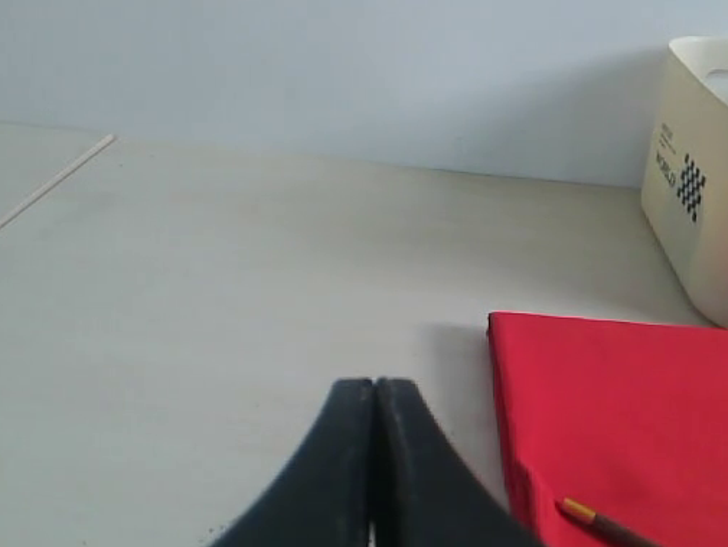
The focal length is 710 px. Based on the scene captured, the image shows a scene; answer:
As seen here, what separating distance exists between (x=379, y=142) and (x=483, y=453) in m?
0.375

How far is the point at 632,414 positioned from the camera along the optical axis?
0.386 meters

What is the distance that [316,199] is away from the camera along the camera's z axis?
0.618m

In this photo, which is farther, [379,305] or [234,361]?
[379,305]

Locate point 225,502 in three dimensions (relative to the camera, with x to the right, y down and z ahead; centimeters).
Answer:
(-6.5, 10.8, 34.4)

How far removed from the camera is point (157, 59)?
667 mm

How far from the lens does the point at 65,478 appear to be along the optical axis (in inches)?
13.96

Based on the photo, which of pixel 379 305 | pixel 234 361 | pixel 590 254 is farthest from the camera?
pixel 590 254

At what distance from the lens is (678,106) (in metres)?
0.521

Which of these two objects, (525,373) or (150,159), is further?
(150,159)

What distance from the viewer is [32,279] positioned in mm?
499

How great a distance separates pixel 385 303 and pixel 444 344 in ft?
0.186

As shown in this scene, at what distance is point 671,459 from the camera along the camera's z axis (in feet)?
1.184

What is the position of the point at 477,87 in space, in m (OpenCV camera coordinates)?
(0.102, -0.166, 0.627)

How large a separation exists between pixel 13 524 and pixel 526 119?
19.69 inches

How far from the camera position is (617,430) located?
37.6cm

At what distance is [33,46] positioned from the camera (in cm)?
68.2

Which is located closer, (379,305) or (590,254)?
(379,305)

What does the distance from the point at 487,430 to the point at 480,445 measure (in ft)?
0.040

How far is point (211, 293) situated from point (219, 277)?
0.021m

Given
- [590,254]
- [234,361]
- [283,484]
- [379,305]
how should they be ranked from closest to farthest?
[283,484] < [234,361] < [379,305] < [590,254]

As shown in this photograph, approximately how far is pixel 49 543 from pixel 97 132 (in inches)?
19.51

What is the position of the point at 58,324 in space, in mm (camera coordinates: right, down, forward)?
(-193, 32, 458)
